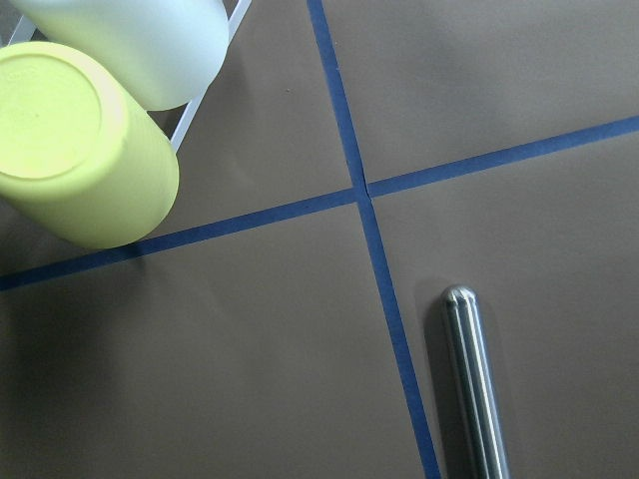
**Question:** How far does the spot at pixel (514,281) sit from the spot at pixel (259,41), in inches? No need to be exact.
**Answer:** 9

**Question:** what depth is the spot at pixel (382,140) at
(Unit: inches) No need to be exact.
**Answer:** 12

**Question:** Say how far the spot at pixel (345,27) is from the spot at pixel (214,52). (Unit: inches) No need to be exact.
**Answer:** 5

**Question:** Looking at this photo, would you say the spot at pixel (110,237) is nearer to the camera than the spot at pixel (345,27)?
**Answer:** yes

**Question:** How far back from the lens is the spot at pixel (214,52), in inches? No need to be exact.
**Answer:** 9

